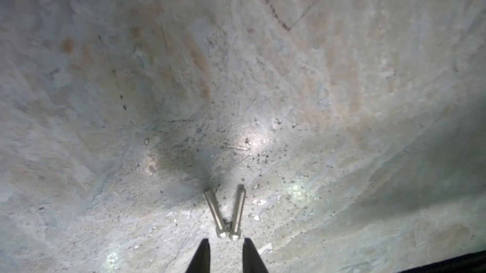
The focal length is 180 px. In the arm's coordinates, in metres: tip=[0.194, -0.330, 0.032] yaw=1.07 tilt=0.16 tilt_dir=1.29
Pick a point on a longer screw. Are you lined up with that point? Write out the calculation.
Longer screw: at (221, 228)
Spot straight below the gripper: (221, 206)
Error right in the image ≈ -0.001 m
Error up in the image ≈ -0.017 m
Image right, in the arm's axes = (cos(yaw), sin(yaw)) = (cos(1.07), sin(1.07)) = (0.480, 0.877)
Image up, in the arm's axes = (-sin(yaw), cos(yaw)) = (-0.877, 0.480)
Move = error right · image right + error up · image up = -0.001 · (0.480, 0.877) + (-0.017) · (-0.877, 0.480) = (0.014, -0.009) m
New position = tip + move = (0.194, -0.330) + (0.014, -0.009) = (0.208, -0.339) m
Length of the move = √(0.014² + (-0.009)²) = 0.017 m
Lined up (within 0.02 m)? 0.017 < 0.02, so yes
